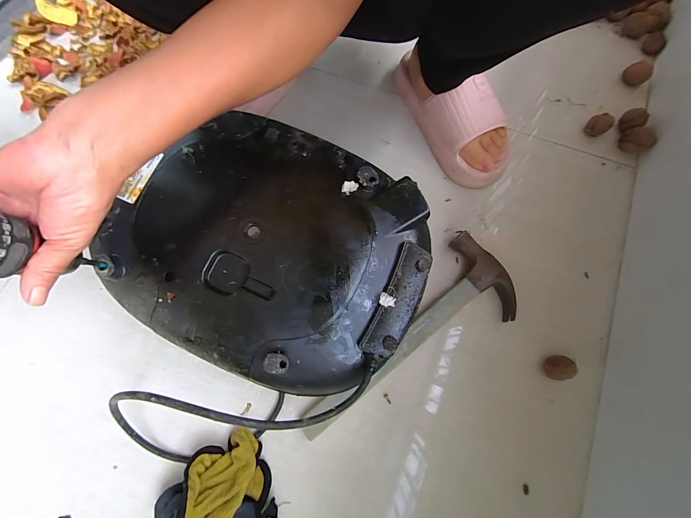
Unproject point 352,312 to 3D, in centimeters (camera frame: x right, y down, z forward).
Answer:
(0.7, 5.5, 30.4)

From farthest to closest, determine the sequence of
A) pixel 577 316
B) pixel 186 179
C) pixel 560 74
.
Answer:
pixel 560 74 → pixel 577 316 → pixel 186 179

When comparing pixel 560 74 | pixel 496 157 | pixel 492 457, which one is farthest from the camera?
pixel 560 74

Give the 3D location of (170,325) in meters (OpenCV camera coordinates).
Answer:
(-0.180, 0.069, 0.304)

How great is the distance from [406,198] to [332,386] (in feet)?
0.71

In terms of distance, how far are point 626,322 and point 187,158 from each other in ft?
1.81

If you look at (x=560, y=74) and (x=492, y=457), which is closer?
(x=492, y=457)

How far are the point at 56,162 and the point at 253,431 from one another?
32.4 cm

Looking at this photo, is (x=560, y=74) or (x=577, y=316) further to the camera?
(x=560, y=74)

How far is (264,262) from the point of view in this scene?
30.6cm

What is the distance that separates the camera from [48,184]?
0.671 feet

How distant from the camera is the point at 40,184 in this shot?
0.20m

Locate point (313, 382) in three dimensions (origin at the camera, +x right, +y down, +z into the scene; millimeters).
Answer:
(-34, 128, 307)

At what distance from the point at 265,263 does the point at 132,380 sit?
261mm

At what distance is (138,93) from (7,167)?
9.8cm

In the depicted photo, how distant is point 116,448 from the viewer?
36.4 cm

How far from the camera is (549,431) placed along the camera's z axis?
345 millimetres

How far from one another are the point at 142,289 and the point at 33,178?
0.13 m

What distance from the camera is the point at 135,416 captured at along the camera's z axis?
0.37m

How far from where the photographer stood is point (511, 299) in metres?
0.38

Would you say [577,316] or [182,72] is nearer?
[182,72]

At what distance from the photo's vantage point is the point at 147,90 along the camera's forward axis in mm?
209

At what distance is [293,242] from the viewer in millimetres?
310
